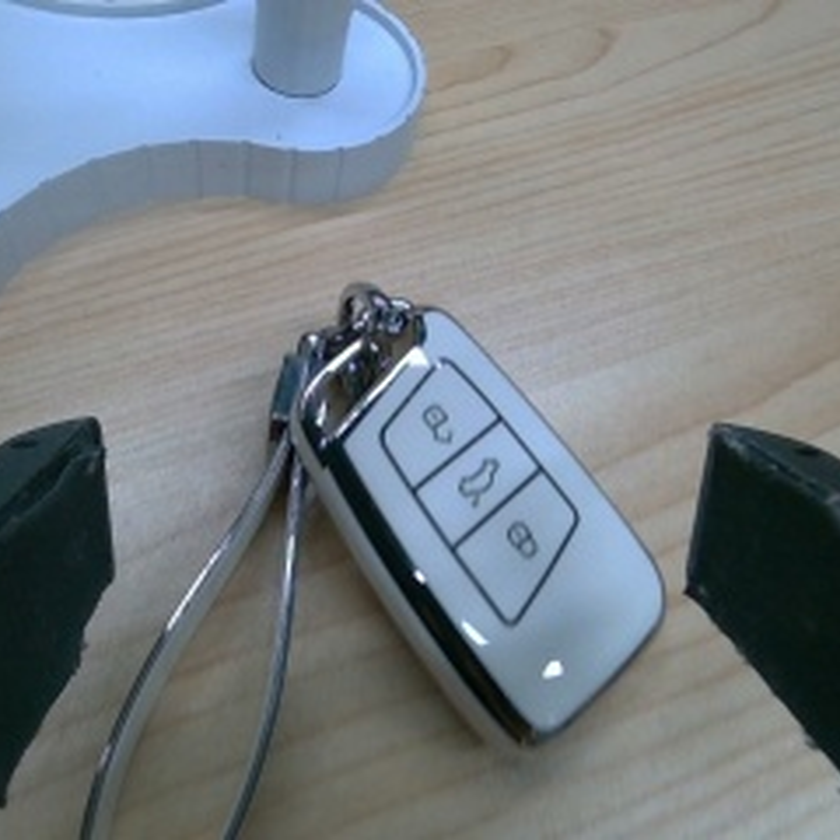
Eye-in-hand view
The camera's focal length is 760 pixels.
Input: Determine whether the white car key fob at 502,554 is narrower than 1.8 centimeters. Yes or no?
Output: no
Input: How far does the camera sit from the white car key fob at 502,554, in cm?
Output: I'd estimate 11.4 centimeters.
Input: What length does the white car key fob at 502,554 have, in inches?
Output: Best guess, 2.6 inches.
